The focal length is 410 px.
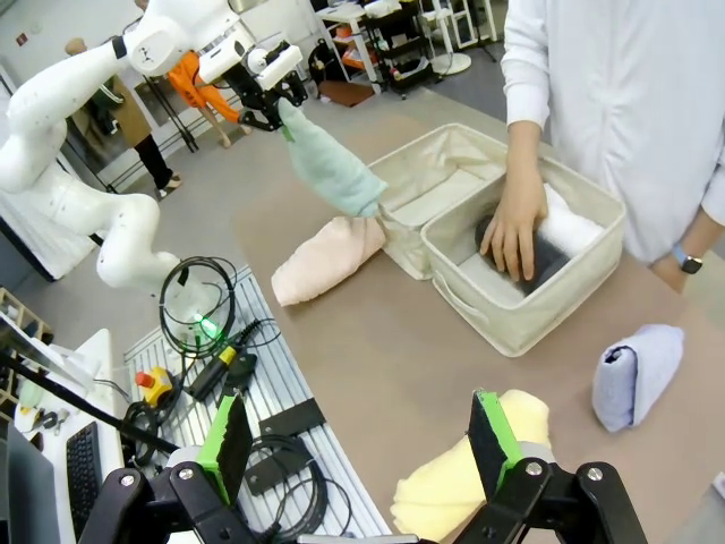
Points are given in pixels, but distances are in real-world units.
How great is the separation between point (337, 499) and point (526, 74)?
0.835m

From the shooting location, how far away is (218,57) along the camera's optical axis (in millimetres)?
493

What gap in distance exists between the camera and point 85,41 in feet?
8.960

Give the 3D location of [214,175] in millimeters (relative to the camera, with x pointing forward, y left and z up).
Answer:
(3362, 1299, 925)

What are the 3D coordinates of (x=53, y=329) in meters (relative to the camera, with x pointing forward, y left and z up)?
(2.769, 2.625, -0.414)

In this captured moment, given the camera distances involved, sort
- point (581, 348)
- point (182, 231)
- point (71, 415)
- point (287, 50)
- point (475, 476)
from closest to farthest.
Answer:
point (475, 476) < point (287, 50) < point (581, 348) < point (71, 415) < point (182, 231)

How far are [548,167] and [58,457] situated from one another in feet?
4.667

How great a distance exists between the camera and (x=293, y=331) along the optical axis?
2.562ft

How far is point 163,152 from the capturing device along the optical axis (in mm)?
4058

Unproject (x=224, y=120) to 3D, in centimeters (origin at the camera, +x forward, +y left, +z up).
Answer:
(396.2, 146.3, 169.6)

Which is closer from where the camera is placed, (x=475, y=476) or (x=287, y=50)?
(x=475, y=476)

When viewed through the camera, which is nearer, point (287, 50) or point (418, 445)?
point (287, 50)

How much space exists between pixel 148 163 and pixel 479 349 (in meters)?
3.476

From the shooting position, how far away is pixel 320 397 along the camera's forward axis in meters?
0.676

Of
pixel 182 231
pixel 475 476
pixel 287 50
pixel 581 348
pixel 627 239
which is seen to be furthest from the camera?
pixel 182 231

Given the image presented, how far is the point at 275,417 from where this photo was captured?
830mm

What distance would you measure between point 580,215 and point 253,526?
0.854 metres

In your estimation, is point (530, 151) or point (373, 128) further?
point (373, 128)

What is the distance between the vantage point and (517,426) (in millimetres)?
460

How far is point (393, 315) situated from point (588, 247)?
35.5 centimetres

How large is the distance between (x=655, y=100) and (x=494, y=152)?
14.98 inches

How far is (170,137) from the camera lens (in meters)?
3.999

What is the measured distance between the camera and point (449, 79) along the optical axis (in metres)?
3.047
